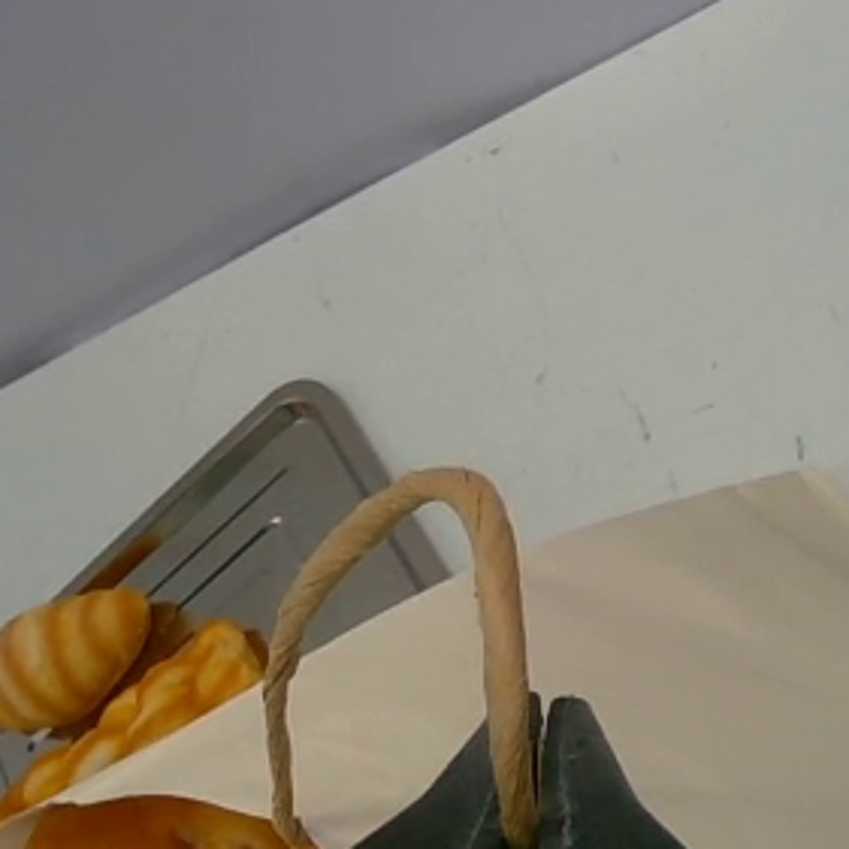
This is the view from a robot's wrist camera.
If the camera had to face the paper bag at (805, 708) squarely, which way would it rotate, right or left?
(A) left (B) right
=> (B)
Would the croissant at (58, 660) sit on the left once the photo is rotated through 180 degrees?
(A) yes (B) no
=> (B)
